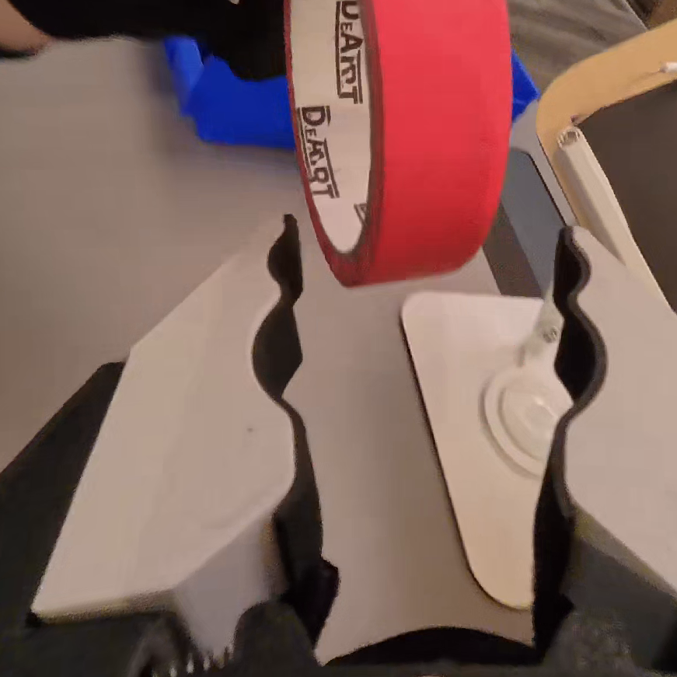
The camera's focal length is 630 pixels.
Give me the range from the camera to point (85, 193). [cm] A rough figure will do. Number only. 43
Hey, which is nearer the camera, point (186, 382) or point (382, 455)? point (186, 382)
Depth of point (136, 361) from the viewer? [cm] A rough figure will do. Number only. 10
Could you estimate how far point (229, 303) is from the camera? [cm] A rough figure will do. Number only. 11
Find the distance between point (61, 615) and the camera. [cm] A rough figure will do. Number only. 7
Compute the depth of point (287, 186) in camera coordinates. [cm] A rough figure will do. Number only. 50
